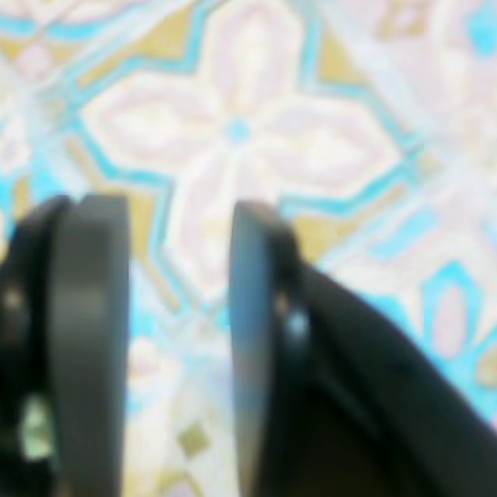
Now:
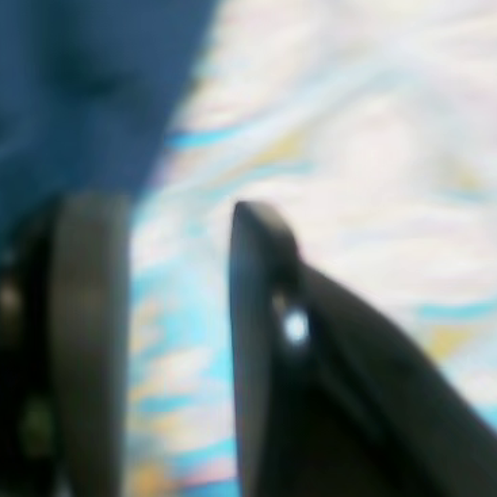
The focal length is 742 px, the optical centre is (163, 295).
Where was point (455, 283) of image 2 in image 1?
[332, 172]
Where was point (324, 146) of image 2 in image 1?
[204, 36]
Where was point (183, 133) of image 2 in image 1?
[59, 22]
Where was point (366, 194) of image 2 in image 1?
[245, 84]
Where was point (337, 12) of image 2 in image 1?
out of view
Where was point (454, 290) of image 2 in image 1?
[334, 181]
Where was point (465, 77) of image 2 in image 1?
out of view
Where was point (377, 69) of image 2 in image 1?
out of view
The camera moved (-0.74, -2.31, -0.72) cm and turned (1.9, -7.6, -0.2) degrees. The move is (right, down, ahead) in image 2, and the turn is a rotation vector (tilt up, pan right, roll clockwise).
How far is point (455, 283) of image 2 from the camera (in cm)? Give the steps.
Same point in image 1: (332, 172)
Lens distortion: small
With the camera's turn undone = (332, 172) rotated by (-1.9, 7.6, 0.2) degrees = (439, 194)
Shift in y = 194 − 283 = -89 px
Pixels from centre = 194 − 295 = -101 px
Depth = (focal length × move down − pixels from centre × move ahead) / shift = (742 × (-2.31) − (-101) × (-0.72)) / (-89) = (-1714.02 − 72.72) / (-89) = -1786.74 / (-89) = 20.1 cm
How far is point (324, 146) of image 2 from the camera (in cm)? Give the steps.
Same point in image 1: (204, 36)
Lens distortion: small
With the camera's turn undone = (204, 36) rotated by (-1.9, 7.6, 0.2) degrees = (304, 60)
Shift in y = 60 − 146 = -86 px
Pixels from centre = 60 − 295 = -235 px
Depth = (focal length × move down − pixels from centre × move ahead) / shift = (742 × (-2.31) − (-235) × (-0.72)) / (-86) = (-1714.02 − 169.2) / (-86) = -1883.22 / (-86) = 21.9 cm
